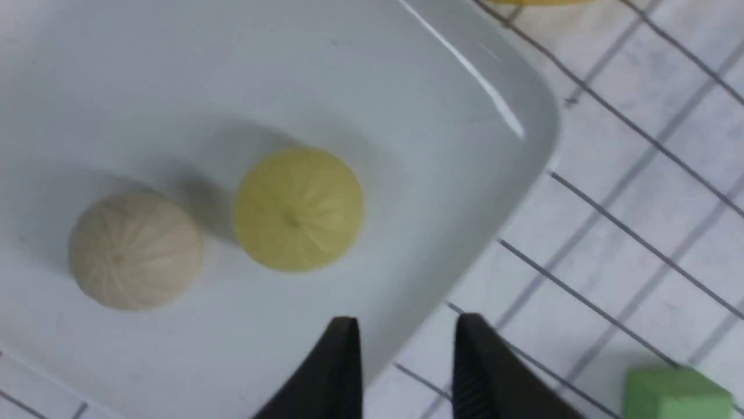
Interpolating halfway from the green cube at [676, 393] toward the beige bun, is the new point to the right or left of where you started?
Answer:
left
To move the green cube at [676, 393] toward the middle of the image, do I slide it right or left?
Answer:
left
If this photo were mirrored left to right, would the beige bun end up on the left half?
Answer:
no
